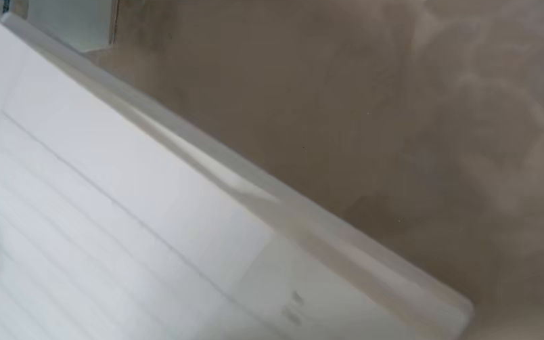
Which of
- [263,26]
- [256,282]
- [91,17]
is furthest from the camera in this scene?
[91,17]

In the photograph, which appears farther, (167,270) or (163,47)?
(163,47)

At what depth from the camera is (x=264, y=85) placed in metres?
0.19

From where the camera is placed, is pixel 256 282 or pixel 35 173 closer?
pixel 256 282

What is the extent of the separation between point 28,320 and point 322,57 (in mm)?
125

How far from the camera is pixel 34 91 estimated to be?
0.421 feet

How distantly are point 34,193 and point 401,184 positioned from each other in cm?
10.7

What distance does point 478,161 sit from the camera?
0.12 meters

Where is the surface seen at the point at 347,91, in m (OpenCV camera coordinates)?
(0.025, -0.024, 0.158)

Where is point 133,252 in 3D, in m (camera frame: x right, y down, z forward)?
(-0.036, 0.020, 0.115)

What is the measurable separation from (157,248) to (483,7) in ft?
0.34

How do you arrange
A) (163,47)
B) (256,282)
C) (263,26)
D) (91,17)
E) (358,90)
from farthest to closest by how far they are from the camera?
(91,17), (163,47), (263,26), (358,90), (256,282)

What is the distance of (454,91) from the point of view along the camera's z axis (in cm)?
13.1

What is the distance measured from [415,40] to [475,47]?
1.9 cm

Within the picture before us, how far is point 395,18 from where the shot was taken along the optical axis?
0.486ft

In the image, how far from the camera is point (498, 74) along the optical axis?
12.3cm

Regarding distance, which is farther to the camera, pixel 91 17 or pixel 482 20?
pixel 91 17

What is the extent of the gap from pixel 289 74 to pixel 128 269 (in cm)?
9.7

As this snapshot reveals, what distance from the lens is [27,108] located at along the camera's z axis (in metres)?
0.13

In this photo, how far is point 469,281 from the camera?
122mm

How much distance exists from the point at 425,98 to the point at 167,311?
0.301ft

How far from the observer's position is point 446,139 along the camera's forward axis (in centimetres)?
13.1

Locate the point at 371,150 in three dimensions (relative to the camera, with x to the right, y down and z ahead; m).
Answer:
(0.032, -0.005, 0.149)
